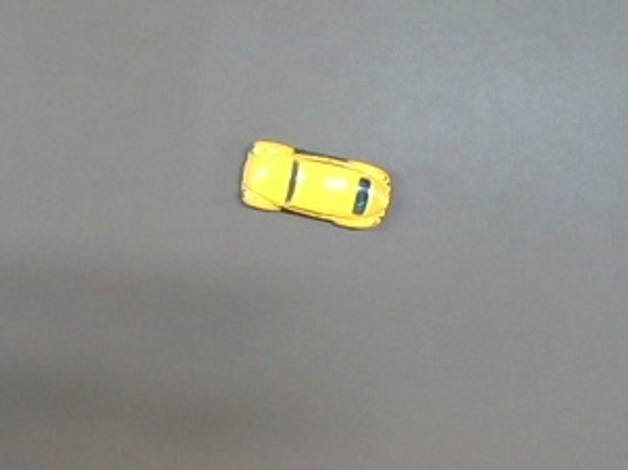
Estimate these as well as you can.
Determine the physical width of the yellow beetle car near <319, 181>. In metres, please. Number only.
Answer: 0.042
